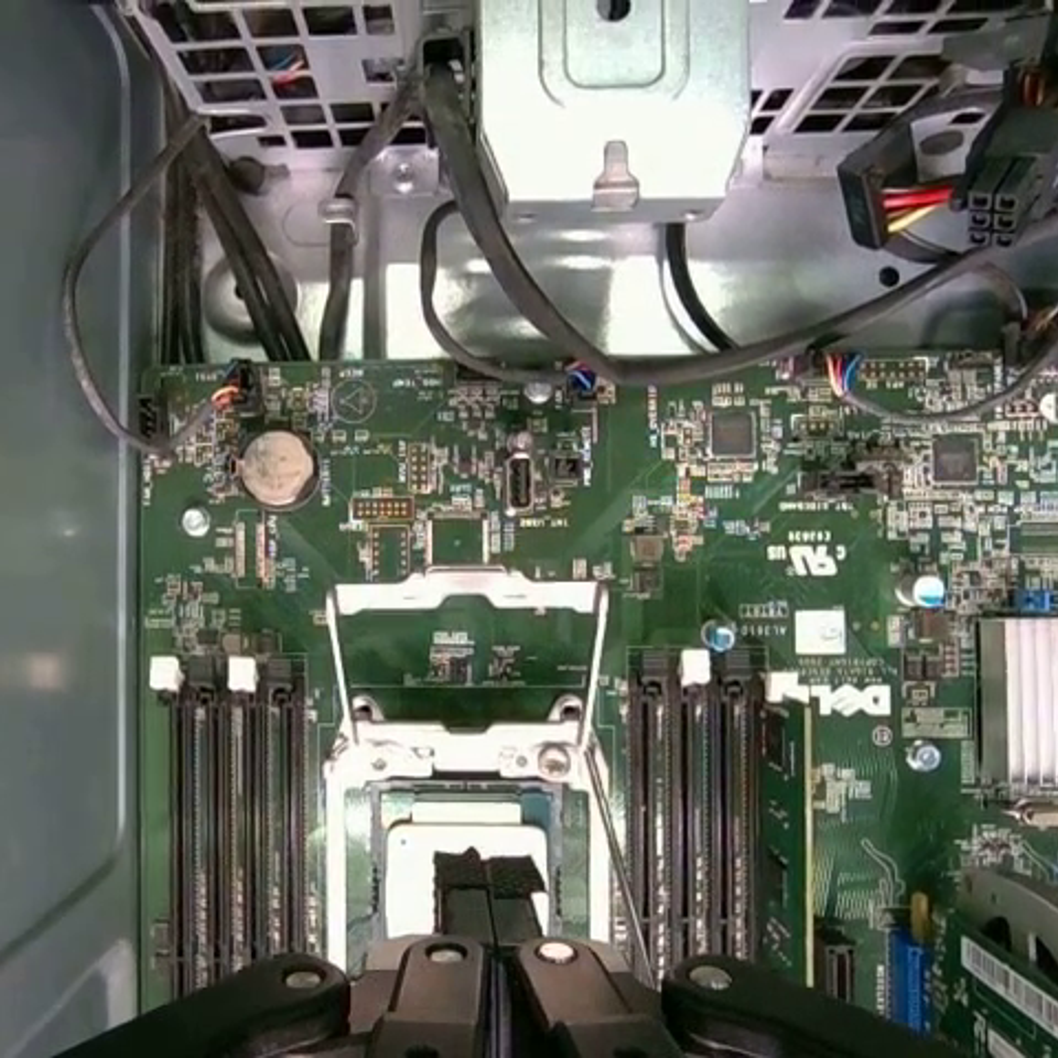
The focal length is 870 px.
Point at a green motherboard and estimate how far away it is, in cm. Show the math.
Position in the image: (759, 574)
Edge pixels: (143, 674), (984, 716)
Size in pixels = sqrt((984 - 143)**2 + (716 - 674)**2) = 842 px
Actual size ~ 22.0 cm
Distance = focal length * actual size / size in pixels = 870 * 22.0 / 842 = 22.7 cm
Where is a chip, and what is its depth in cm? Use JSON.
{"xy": [730, 428], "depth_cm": 23.4}
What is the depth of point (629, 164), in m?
0.16
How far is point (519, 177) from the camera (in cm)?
15.6
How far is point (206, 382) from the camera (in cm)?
24.4
